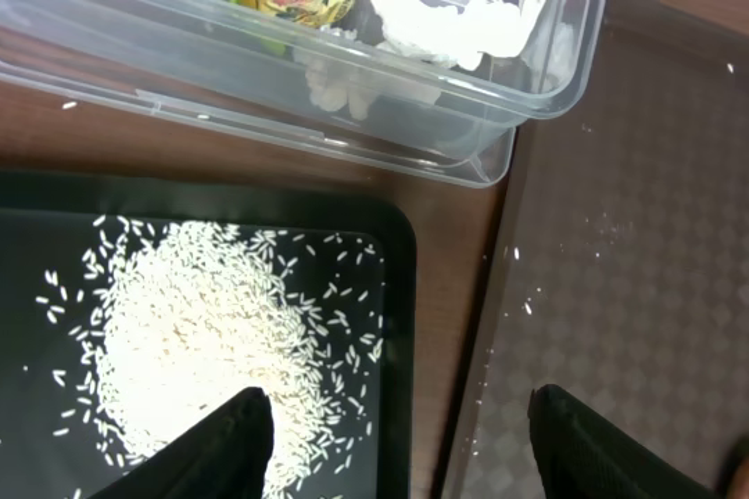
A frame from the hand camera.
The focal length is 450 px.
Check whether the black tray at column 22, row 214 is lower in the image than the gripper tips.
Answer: No.
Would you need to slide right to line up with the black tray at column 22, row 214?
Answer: No.
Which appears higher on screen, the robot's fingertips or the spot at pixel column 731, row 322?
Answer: The spot at pixel column 731, row 322.
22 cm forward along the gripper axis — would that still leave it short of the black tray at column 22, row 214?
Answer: No.
